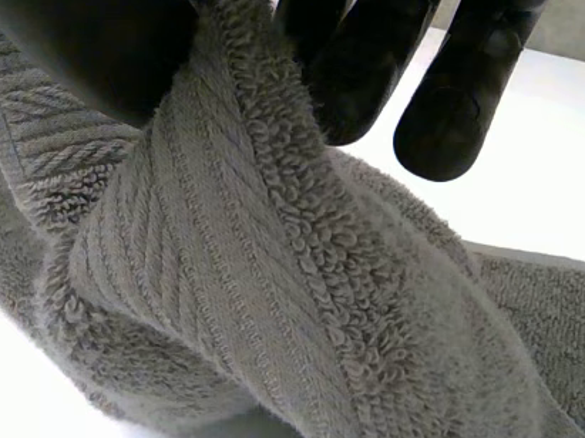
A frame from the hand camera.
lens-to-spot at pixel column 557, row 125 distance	47 centimeters
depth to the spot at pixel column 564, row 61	61 centimeters
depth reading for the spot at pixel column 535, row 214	36 centimeters
